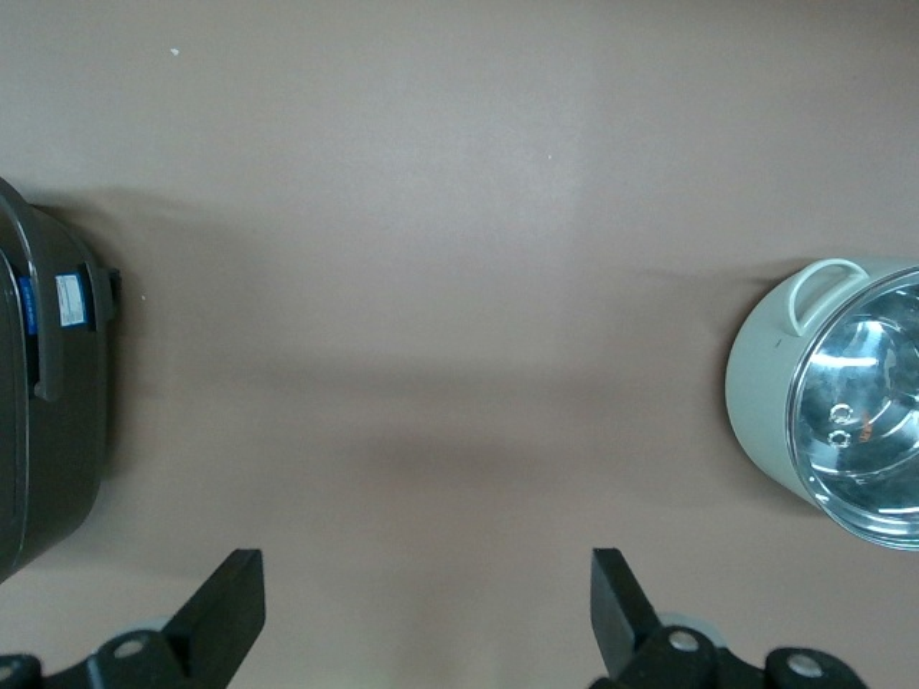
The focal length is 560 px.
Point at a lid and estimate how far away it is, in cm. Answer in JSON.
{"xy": [853, 422], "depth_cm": 55.2}
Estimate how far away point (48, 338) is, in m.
0.443
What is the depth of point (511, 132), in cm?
55.0
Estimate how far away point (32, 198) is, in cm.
56.3
